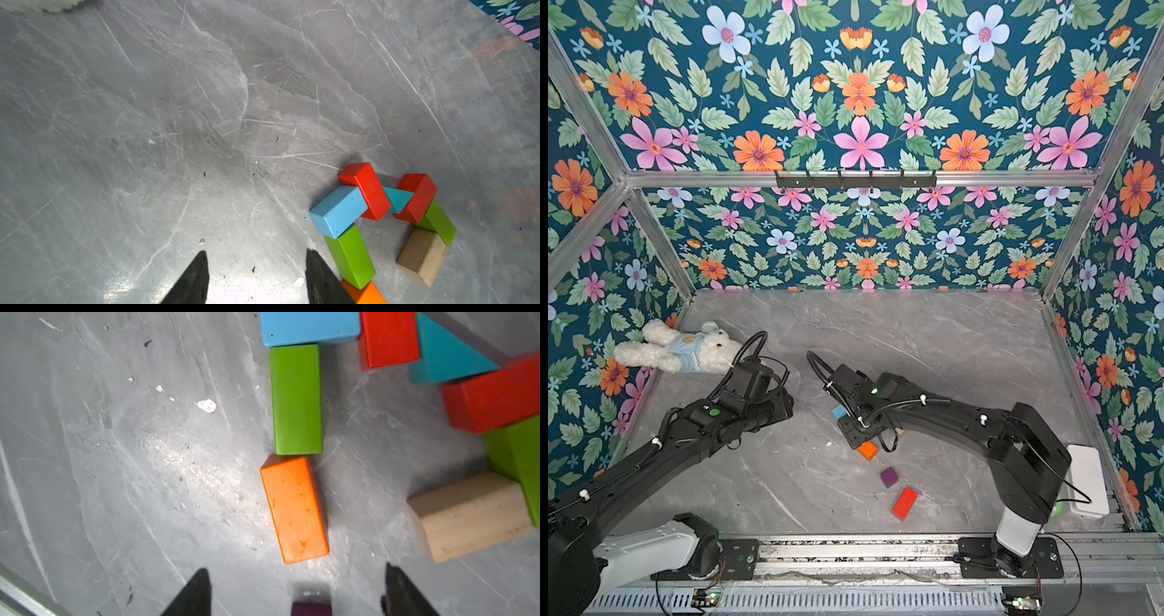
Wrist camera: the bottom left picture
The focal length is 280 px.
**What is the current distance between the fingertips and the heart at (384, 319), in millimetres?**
My estimate: 134 millimetres.

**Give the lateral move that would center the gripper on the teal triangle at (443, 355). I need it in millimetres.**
87 millimetres right.

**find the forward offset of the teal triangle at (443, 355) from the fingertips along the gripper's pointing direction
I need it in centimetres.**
Around 9.6 centimetres forward.

